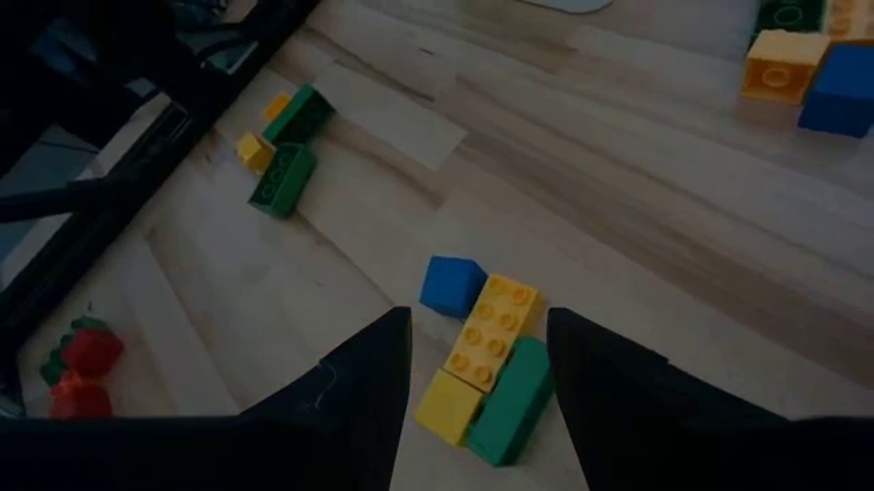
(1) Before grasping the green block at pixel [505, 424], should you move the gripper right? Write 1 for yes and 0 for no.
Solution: 1
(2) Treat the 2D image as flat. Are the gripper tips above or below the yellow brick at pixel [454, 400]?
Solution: above
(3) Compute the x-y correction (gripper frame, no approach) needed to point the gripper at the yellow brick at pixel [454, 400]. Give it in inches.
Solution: 0.2 left and 4.0 down
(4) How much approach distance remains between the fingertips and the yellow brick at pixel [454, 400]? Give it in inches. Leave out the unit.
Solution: 3.7
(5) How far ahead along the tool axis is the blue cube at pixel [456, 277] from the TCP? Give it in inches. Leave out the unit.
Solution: 5.7
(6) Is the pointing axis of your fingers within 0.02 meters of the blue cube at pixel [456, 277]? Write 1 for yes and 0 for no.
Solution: 0
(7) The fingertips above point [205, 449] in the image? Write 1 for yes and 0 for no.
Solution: 1
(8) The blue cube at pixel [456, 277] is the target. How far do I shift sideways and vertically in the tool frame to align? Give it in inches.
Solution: 0.1 left and 2.1 down
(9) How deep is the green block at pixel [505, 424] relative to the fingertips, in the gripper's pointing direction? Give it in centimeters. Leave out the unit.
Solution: 7.7
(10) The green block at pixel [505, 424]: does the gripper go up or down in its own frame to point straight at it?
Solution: down
